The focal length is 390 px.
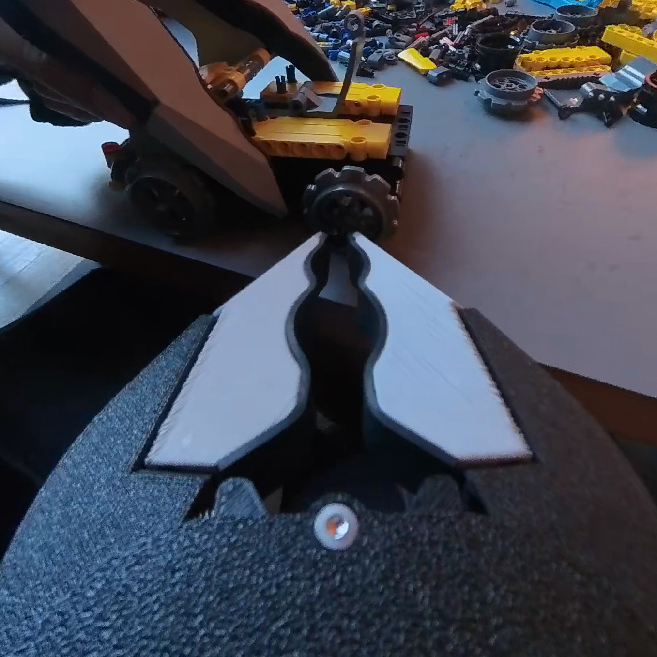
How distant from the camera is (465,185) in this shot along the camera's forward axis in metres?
0.190

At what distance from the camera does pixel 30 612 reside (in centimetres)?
5.3

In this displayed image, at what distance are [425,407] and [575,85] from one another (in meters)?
0.271

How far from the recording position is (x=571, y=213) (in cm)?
17.3

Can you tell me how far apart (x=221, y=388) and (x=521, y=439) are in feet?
0.183

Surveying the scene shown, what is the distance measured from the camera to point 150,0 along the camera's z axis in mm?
166

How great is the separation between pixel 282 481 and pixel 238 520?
0.023 meters

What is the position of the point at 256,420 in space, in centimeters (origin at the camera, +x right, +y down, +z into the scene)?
(-1.3, 1.6, 7.3)

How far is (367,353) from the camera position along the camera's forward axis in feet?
0.547

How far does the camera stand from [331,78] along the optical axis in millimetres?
195

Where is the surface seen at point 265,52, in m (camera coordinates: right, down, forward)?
(-0.031, -0.137, 0.177)

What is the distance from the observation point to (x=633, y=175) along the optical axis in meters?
0.184

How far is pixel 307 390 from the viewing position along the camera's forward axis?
0.078 meters

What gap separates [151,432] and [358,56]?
0.577ft

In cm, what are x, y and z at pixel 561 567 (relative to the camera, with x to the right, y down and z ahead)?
(2.9, 2.9, 5.2)

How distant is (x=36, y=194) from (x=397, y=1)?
0.324 m

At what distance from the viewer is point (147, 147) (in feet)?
0.539
